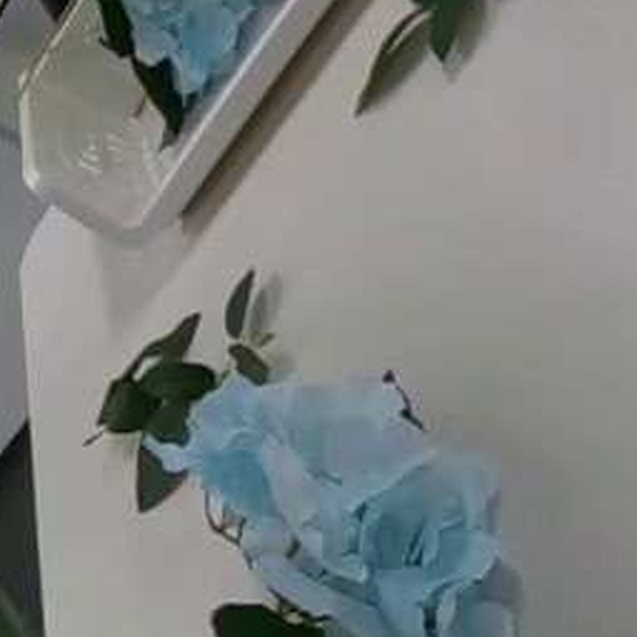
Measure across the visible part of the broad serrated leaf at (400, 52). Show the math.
True size: about 6.9 cm
Endpoints: (360, 113), (427, 13)
Apparent size = sqrt((427 - 360)^2 + (113 - 13)^2) = 120 px
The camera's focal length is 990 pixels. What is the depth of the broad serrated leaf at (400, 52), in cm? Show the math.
Distance = focal length * true size / apparent size = 990 * 6.9 / 120 = 56.9 cm
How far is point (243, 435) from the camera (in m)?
0.379
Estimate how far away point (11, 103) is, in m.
2.256
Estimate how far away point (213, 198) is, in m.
0.737
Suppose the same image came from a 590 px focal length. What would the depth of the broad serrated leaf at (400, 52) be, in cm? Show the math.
Distance = focal length * true size / apparent size = 590 * 6.9 / 120 = 33.9 cm
